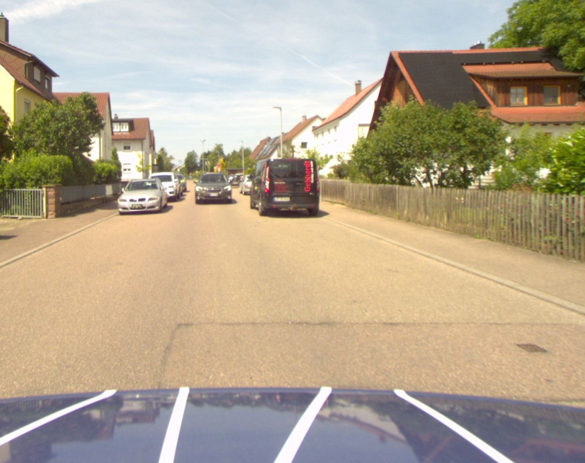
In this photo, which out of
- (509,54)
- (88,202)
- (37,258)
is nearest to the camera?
(37,258)

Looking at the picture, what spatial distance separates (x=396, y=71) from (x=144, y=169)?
31.7m

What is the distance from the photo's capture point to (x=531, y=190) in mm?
11377

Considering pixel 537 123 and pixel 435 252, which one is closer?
pixel 435 252

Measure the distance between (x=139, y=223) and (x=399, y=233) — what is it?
26.2 feet

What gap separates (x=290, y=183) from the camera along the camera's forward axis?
1393 centimetres

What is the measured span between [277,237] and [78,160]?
11345 millimetres

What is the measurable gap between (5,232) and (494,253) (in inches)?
484

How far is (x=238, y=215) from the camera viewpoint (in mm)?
15951

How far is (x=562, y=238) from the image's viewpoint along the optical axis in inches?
311

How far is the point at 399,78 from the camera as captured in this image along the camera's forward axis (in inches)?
1217

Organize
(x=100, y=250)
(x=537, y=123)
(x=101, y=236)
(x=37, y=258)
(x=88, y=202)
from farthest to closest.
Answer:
1. (x=537, y=123)
2. (x=88, y=202)
3. (x=101, y=236)
4. (x=100, y=250)
5. (x=37, y=258)

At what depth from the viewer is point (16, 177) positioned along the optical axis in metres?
13.0

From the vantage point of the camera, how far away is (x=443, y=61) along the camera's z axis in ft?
96.2

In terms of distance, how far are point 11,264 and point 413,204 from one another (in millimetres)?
10101

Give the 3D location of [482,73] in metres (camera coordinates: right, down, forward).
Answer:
(11.23, -10.00, 28.91)

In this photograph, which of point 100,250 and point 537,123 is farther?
point 537,123

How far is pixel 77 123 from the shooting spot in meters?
15.6

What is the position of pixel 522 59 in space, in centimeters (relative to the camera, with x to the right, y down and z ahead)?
(1401, -1118, 3025)

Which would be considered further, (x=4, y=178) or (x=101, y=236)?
(x=4, y=178)

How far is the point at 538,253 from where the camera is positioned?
8.46 meters

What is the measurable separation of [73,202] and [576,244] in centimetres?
1520

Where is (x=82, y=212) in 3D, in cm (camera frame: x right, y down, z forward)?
(-897, -72, 1636)
